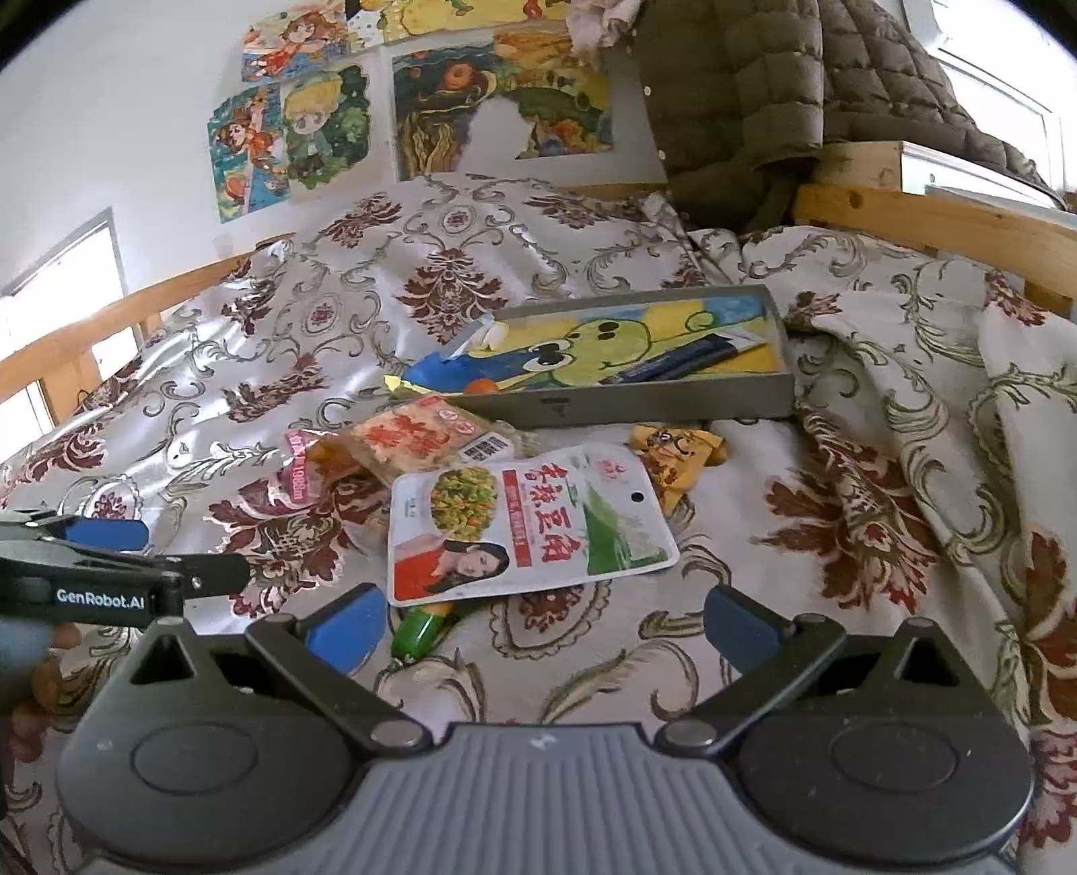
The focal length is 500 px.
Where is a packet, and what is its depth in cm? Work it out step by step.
Position in the image: (577, 515)
Endpoints: (389, 547), (656, 501)
Span in pixels = sqrt((656 - 389)^2 + (547 - 501)^2) = 271 px
True span ≈ 15.8 cm
Depth = focal length * true span / span in pixels = 500 * 15.8 / 271 = 29.2 cm
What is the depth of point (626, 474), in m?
0.31
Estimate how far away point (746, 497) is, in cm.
28.3
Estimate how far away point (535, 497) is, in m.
0.29
